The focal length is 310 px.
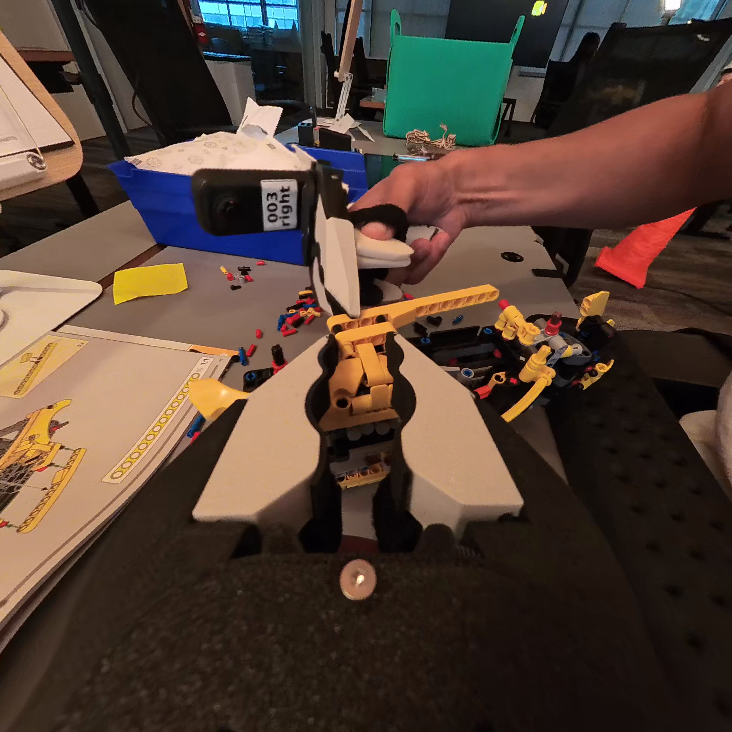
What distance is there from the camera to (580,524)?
0.202 ft

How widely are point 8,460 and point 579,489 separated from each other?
39.8 centimetres

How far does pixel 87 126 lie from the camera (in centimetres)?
341.7

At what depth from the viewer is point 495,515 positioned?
2.50 inches

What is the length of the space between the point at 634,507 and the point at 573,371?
0.318ft

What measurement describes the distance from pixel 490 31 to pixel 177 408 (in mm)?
6956

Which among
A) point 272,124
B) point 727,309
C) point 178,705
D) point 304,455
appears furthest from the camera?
point 727,309

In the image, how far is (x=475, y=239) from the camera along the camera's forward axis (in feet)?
1.74

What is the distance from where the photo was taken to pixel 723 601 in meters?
0.16

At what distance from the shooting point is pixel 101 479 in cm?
20.5

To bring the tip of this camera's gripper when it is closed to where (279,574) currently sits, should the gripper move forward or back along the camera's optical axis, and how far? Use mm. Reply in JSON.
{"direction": "back", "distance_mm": 102}

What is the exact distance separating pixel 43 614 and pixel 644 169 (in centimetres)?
51.1

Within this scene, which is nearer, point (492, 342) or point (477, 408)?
point (477, 408)

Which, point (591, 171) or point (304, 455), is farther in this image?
point (591, 171)

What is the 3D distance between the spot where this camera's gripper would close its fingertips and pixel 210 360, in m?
0.20

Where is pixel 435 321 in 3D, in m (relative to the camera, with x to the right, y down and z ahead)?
(0.080, -0.051, 0.353)

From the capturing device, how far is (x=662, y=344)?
376 millimetres

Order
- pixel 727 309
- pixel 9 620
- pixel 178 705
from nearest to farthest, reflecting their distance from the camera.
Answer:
pixel 178 705 → pixel 9 620 → pixel 727 309

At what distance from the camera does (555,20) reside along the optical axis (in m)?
4.41

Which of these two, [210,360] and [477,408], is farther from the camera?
[210,360]

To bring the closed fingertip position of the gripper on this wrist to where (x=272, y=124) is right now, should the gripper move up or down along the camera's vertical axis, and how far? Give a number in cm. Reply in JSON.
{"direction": "up", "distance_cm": 35.7}

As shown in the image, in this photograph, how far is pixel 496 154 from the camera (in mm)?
257

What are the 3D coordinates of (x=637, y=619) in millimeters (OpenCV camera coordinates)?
(44, 41, 49)

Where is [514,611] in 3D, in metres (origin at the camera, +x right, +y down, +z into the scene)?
(0.022, 0.037, 0.046)

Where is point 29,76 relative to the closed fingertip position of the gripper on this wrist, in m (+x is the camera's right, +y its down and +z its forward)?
(-0.305, -0.247, 0.125)

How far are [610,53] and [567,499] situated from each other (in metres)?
1.46

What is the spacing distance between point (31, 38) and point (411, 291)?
503.8 centimetres
